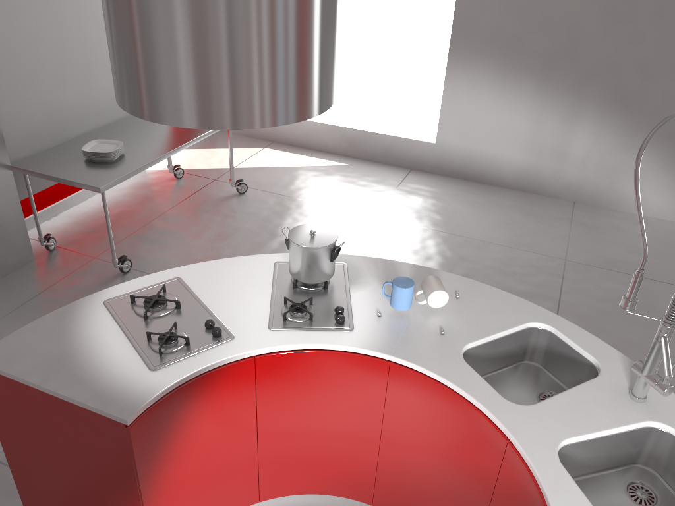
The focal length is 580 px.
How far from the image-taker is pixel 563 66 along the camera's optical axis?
4.72 metres

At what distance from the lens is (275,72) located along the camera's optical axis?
147 centimetres

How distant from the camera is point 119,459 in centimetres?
177

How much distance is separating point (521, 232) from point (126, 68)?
3.73 metres

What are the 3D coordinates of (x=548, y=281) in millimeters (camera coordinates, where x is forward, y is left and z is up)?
(4031, -1452, -198)

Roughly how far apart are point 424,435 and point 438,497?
0.85 feet

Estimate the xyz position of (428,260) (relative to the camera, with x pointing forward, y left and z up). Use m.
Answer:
(4.19, -0.66, -0.05)

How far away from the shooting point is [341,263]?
243cm

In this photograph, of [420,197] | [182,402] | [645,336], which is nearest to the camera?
[182,402]

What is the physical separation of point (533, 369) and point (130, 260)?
2717 millimetres

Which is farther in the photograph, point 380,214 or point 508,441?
point 380,214

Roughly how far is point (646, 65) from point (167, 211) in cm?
389

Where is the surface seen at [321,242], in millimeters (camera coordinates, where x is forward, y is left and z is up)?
(2169, 60, 40)

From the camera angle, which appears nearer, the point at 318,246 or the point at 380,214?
the point at 318,246

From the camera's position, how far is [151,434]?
1778 millimetres

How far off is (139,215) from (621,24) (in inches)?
156

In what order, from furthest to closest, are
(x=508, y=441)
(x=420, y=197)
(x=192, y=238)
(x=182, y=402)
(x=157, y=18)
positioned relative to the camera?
(x=420, y=197), (x=192, y=238), (x=182, y=402), (x=508, y=441), (x=157, y=18)

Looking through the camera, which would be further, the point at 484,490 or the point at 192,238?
the point at 192,238

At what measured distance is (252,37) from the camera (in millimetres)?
1402

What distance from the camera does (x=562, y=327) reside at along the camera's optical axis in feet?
6.98

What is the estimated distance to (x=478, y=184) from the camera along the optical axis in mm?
5418

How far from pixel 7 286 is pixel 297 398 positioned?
2510 mm

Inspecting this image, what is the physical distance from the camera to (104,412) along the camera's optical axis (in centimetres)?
168
